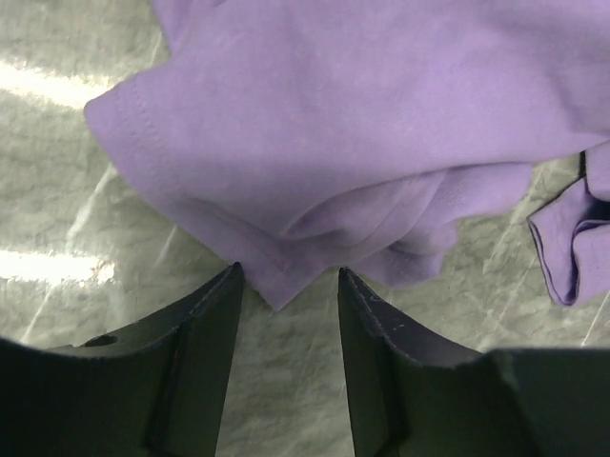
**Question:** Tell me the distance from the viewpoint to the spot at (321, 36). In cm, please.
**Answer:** 11.1 cm

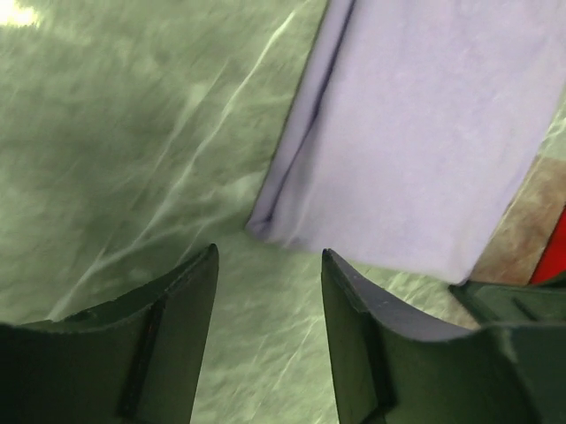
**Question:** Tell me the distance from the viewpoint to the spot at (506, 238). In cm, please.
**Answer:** 36.1 cm

